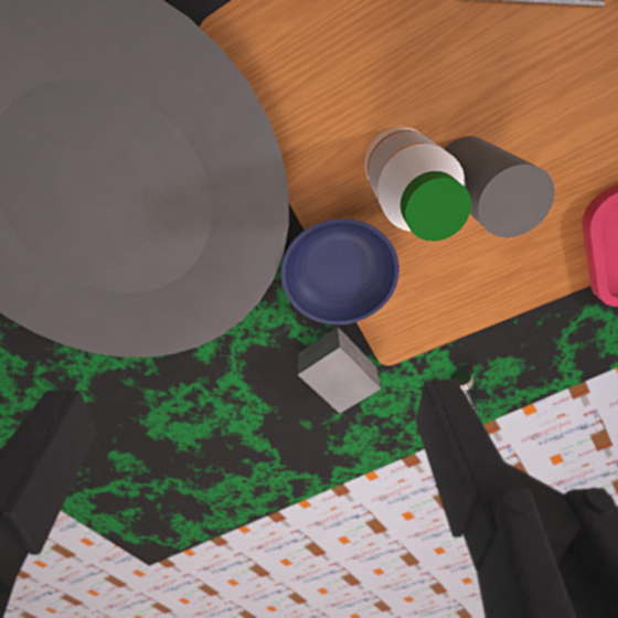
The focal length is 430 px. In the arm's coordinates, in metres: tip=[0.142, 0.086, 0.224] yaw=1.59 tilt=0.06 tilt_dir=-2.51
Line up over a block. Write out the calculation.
Block: pixel (338, 371)
Spot straight below the gripper: (286, 191)
Offset right in the image ≈ 0.038 m
Offset up in the image ≈ -0.140 m
Image right, in the arm's axes = (cos(yaw), sin(yaw)) = (cos(1.59), sin(1.59)) = (-0.019, 1.000)
Image up, in the arm's axes = (-sin(yaw), cos(yaw)) = (-1.000, -0.019)
Move = offset right × image right + offset up × image up = 0.038 × (-0.019, 1.000) + (-0.140) × (-1.000, -0.019) = (0.139, 0.041) m
Target = tip + move = (0.142, 0.086) + (0.139, 0.041) = (0.281, 0.127) m
Distance to move = √(0.139² + 0.041²) = 0.145 m
Lined up before the move (within 0.02 m)? 0.145 ≥ 0.02, so no
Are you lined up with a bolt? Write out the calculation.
Bolt: pixel (465, 383)
Spot straight below the gripper: (286, 191)
Offset right in the image ≈ 0.147 m
Offset up in the image ≈ -0.163 m
Image right, in the arm's axes = (cos(yaw), sin(yaw)) = (cos(1.59), sin(1.59)) = (-0.019, 1.000)
Image up, in the arm's axes = (-sin(yaw), cos(yaw)) = (-1.000, -0.019)
Move = offset right × image right + offset up × image up = 0.147 × (-0.019, 1.000) + (-0.163) × (-1.000, -0.019) = (0.160, 0.150) m
Target = tip + move = (0.142, 0.086) + (0.160, 0.150) = (0.302, 0.236) m
Distance to move = √(0.160² + 0.150²) = 0.219 m
Lined up (within 0.02 m)? 0.219 ≥ 0.02, so no
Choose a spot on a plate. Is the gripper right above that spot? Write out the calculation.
Plate: pixel (131, 179)
Spot straight below the gripper: (286, 191)
Offset right in the image ≈ -0.103 m
Offset up in the image ≈ 0.005 m
Image right, in the arm's axes = (cos(yaw), sin(yaw)) = (cos(1.59), sin(1.59)) = (-0.019, 1.000)
Image up, in the arm's axes = (-sin(yaw), cos(yaw)) = (-1.000, -0.019)
Move = offset right × image right + offset up × image up = -0.103 × (-0.019, 1.000) + 0.005 × (-1.000, -0.019) = (-0.003, -0.103) m
Target = tip + move = (0.142, 0.086) + (-0.003, -0.103) = (0.139, -0.017) m
Distance to move = √((-0.003)² + (-0.103)²) = 0.103 m
Lined up (within 0.02 m)? 0.103 ≥ 0.02, so no
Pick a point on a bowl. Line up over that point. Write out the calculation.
Bowl: pixel (340, 272)
Spot straight below the gripper: (286, 191)
Offset right in the image ≈ 0.039 m
Offset up in the image ≈ -0.064 m
Image right, in the arm's axes = (cos(yaw), sin(yaw)) = (cos(1.59), sin(1.59)) = (-0.019, 1.000)
Image up, in the arm's axes = (-sin(yaw), cos(yaw)) = (-1.000, -0.019)
Move = offset right × image right + offset up × image up = 0.039 × (-0.019, 1.000) + (-0.064) × (-1.000, -0.019) = (0.063, 0.040) m
Target = tip + move = (0.142, 0.086) + (0.063, 0.040) = (0.205, 0.126) m
Distance to move = √(0.063² + 0.040²) = 0.075 m
Lined up before the move (within 0.02 m)? 0.075 ≥ 0.02, so no
